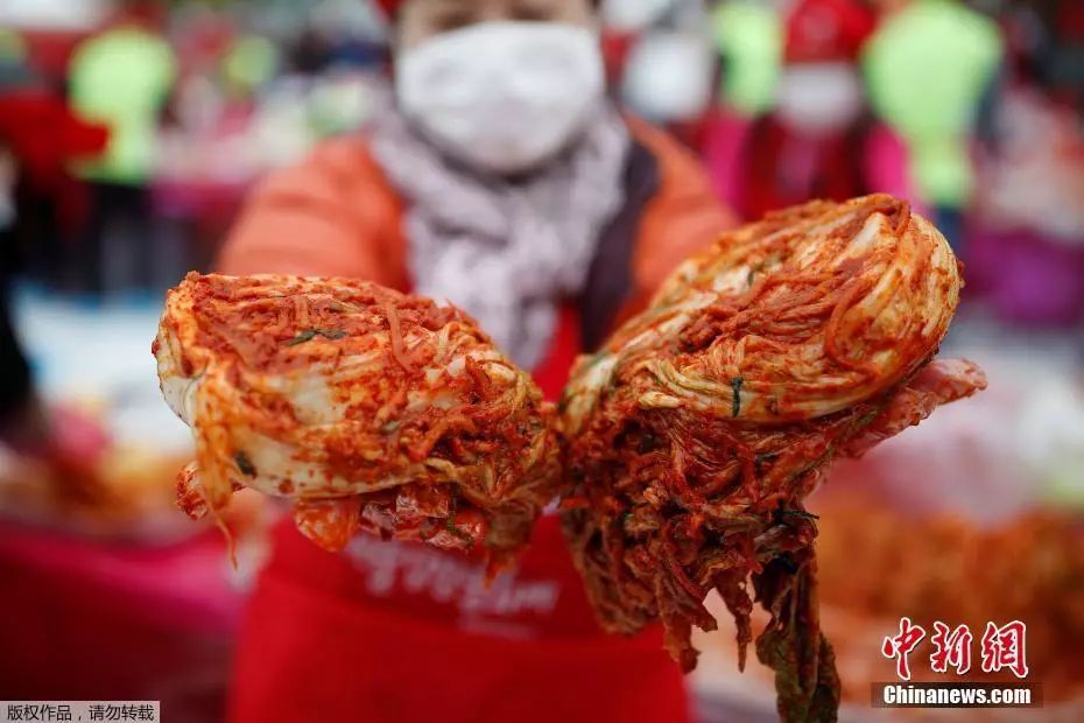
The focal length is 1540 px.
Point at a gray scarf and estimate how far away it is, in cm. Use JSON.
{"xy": [505, 227], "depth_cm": 112.9}
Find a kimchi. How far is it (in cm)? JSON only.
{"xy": [356, 413], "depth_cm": 84.4}
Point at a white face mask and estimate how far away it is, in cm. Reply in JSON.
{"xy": [502, 91], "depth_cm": 111.2}
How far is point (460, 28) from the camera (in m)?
1.127
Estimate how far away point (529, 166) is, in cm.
115.6
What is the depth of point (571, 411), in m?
0.948
